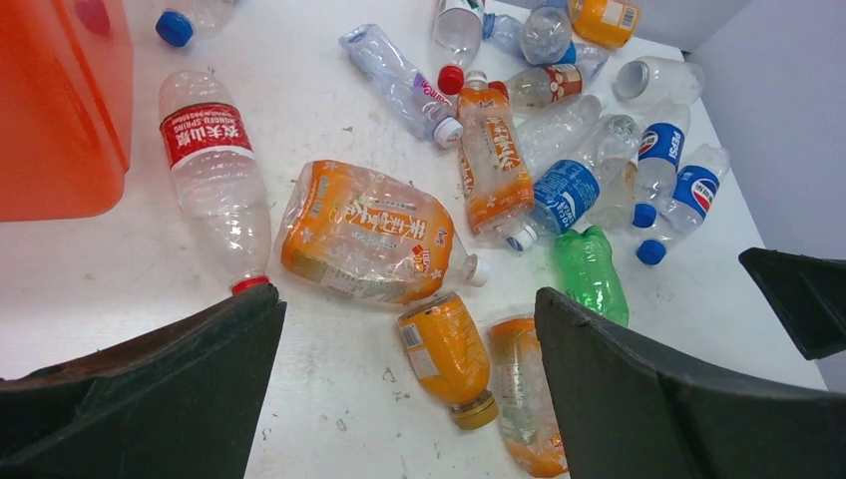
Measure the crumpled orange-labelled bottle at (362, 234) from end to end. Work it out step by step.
Actual span ≈ 19.7 cm
Edge pixels: (286, 205), (484, 282)
Apparent span = sqrt((484 - 286)^2 + (282 - 205)^2) = 212 px
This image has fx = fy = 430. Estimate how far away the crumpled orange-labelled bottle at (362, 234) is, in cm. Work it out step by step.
Depth = focal length * actual span / apparent span = 430 * 19.7 / 212 = 40.0 cm
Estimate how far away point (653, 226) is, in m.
0.56
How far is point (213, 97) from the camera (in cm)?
39.2
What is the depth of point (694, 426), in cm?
6.1
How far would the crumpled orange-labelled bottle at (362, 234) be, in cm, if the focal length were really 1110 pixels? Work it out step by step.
Depth = focal length * actual span / apparent span = 1110 * 19.7 / 212 = 103.1 cm
